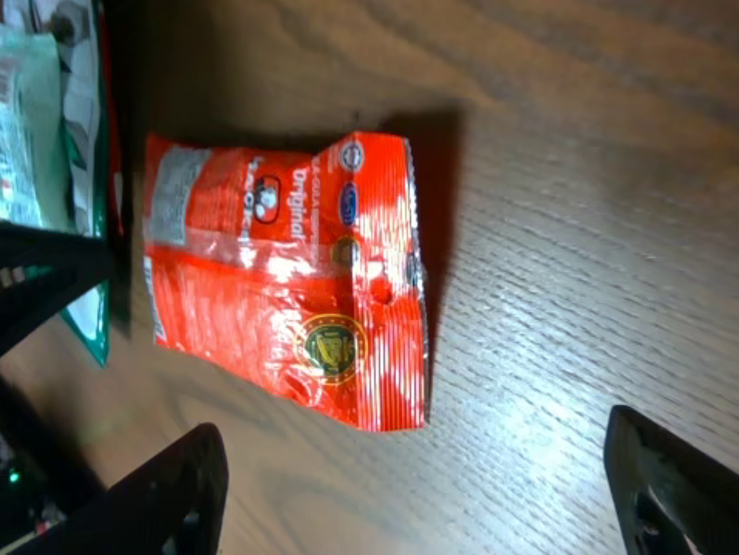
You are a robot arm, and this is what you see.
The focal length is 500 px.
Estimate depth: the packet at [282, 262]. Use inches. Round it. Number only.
7

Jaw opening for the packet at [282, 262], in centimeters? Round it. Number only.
10

